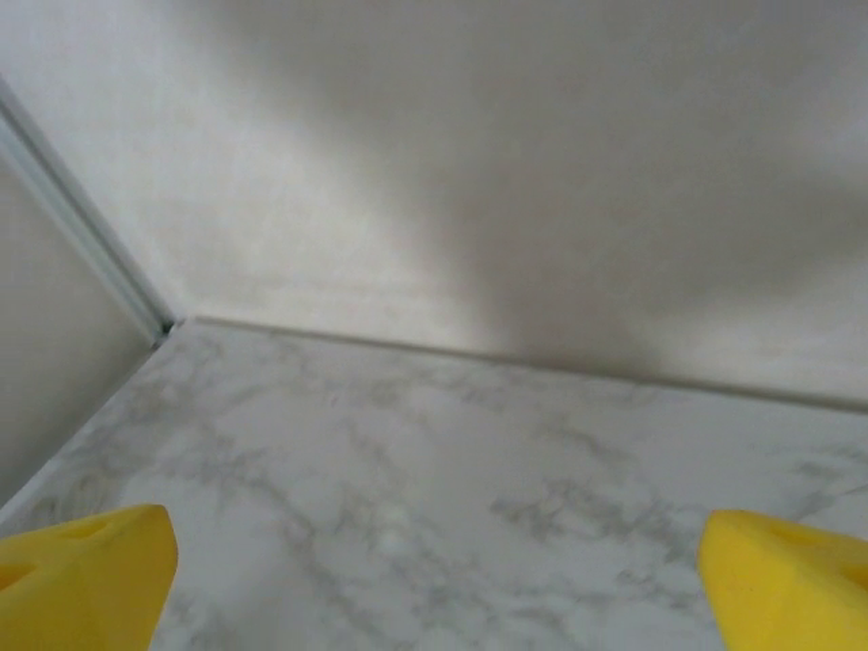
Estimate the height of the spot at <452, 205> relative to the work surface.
Approximately 19.8 centimetres.
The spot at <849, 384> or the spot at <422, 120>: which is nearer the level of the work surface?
The spot at <849, 384>.
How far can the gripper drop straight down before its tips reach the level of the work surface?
Approximately 34.9 centimetres.
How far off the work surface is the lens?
Approximately 43.6 centimetres.
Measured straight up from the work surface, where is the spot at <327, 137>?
Approximately 26.9 centimetres.
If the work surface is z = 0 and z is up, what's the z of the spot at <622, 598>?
Approximately 0.0 centimetres.
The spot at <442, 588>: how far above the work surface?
Approximately 0.0 centimetres.
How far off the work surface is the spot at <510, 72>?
Approximately 30.8 centimetres.
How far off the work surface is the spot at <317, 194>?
Approximately 21.0 centimetres.
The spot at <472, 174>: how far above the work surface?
Approximately 22.8 centimetres.
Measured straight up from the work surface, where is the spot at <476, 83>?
Approximately 30.3 centimetres.
